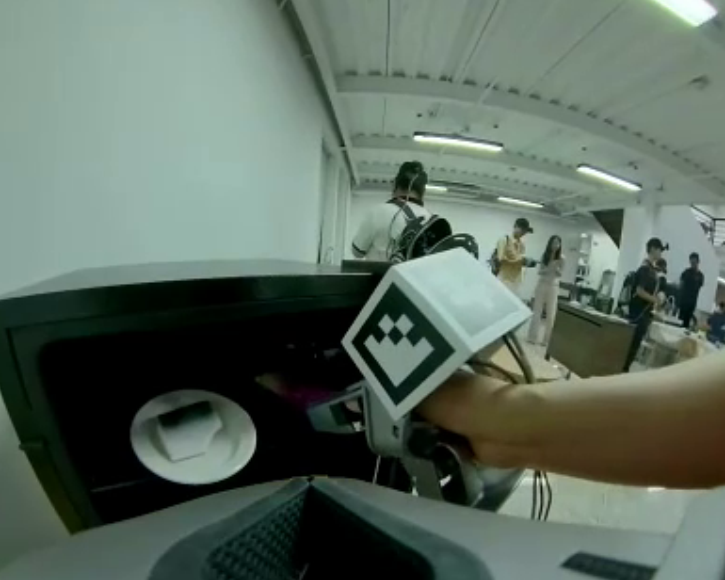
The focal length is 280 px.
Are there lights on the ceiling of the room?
Yes, several long lights are on the ceiling.
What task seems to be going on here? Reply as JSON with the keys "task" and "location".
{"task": "using a hand-held gripper to place or retrieve something", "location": "a black box-like compartment"}
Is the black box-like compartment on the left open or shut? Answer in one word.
Open
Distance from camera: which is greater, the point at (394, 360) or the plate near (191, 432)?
the plate near (191, 432)
